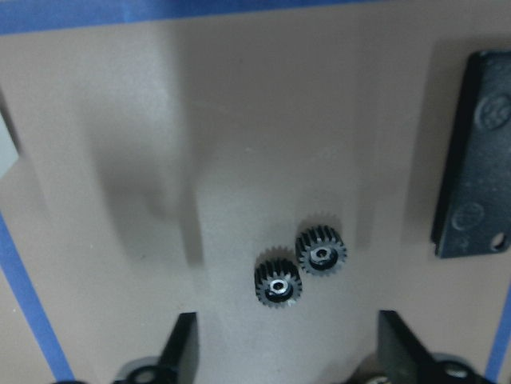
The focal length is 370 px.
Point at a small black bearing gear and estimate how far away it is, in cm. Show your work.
Pixel: (277, 278)
Endpoints: (278, 259), (278, 307)
Size in the image = 307 - 259 = 48 px
Real size ≈ 2.3 cm
Distance = focal length · real size / size in the image = 370 · 2.3 / 48 = 17.7 cm
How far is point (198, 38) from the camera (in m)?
0.128
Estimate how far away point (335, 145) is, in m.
0.151
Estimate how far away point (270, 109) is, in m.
0.142
